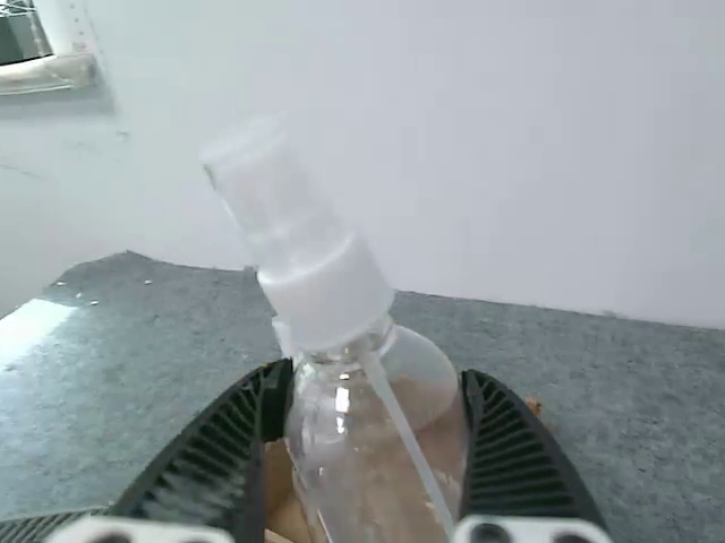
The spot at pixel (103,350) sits 545 mm from the camera.
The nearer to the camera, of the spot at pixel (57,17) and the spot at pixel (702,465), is the spot at pixel (702,465).
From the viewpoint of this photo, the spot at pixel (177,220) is 653 mm away.
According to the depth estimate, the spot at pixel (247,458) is 94 mm from the camera.
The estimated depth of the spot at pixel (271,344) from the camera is 513 mm.
